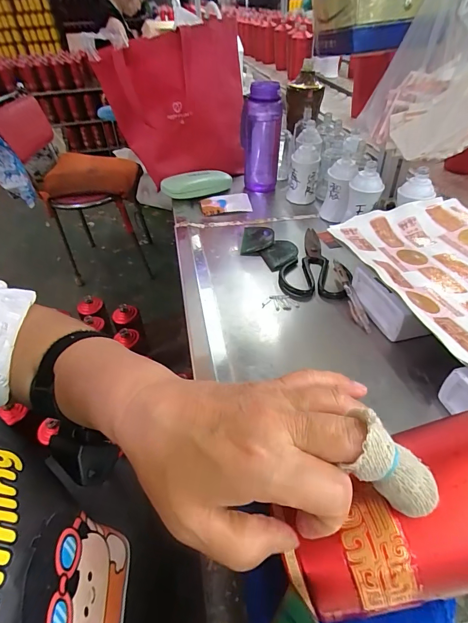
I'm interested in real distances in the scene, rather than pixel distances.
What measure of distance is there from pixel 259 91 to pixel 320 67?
0.770 meters

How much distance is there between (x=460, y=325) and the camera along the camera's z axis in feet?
1.242

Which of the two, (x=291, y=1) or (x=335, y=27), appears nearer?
(x=335, y=27)

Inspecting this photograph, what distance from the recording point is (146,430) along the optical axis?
0.188 metres

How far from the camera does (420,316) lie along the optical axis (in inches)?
15.11

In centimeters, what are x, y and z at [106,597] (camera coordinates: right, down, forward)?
(-8.3, 18.7, 23.5)

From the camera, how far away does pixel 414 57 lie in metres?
0.463

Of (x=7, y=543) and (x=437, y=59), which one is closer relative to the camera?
(x=7, y=543)

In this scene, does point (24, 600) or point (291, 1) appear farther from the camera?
point (291, 1)

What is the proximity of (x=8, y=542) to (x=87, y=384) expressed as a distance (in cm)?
8.7

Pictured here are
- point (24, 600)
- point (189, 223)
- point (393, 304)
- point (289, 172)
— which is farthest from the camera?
point (289, 172)

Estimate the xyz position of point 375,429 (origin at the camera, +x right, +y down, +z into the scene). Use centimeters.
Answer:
(6.6, 5.5, 16.7)

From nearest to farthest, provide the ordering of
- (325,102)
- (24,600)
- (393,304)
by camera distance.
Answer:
(24,600) < (393,304) < (325,102)

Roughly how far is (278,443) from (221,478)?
0.031 metres

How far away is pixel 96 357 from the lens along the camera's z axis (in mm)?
253

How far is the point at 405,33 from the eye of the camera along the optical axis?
17.95 inches

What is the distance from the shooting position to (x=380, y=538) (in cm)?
18.1

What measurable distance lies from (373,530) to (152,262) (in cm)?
163.8

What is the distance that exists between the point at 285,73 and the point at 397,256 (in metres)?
1.345

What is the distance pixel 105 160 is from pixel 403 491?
5.320 ft

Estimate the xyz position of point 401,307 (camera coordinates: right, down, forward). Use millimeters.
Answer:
(192, -4, 412)

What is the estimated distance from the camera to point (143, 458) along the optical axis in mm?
188

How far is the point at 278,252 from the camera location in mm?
583
